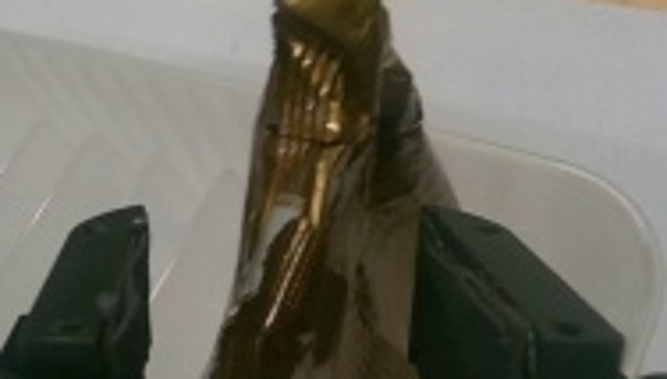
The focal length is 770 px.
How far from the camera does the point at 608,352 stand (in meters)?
0.07

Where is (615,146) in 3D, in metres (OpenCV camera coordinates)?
(0.091, -0.014, 0.271)

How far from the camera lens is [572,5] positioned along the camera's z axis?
0.31m

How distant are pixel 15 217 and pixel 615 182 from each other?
200 millimetres

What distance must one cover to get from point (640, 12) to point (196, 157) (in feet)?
0.56

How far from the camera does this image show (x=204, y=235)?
0.803 ft

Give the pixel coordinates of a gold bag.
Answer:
(321, 334)

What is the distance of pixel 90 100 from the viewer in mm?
246

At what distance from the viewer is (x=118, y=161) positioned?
256mm

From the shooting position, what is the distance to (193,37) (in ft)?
1.15

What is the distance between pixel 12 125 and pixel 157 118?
0.221ft

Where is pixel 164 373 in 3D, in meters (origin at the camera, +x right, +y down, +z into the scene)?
(-0.053, 0.058, 0.236)

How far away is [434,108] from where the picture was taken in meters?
0.29

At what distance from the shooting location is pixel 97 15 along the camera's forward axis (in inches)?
14.80

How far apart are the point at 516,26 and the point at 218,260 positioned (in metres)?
0.15

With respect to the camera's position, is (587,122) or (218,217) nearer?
(218,217)
